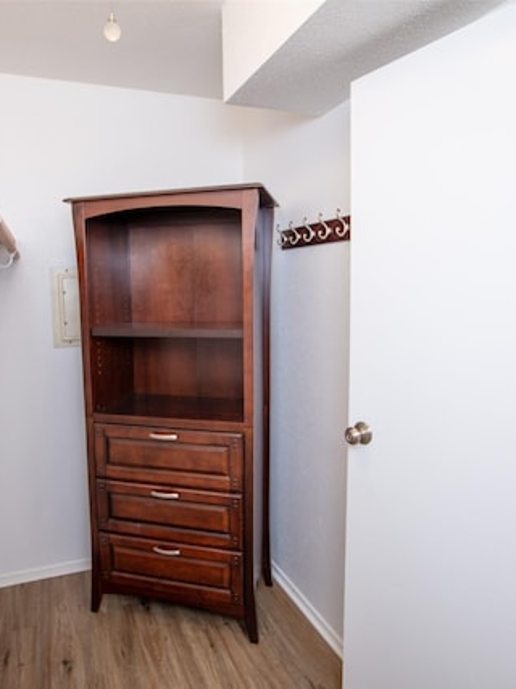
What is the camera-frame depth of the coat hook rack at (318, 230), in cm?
175.9
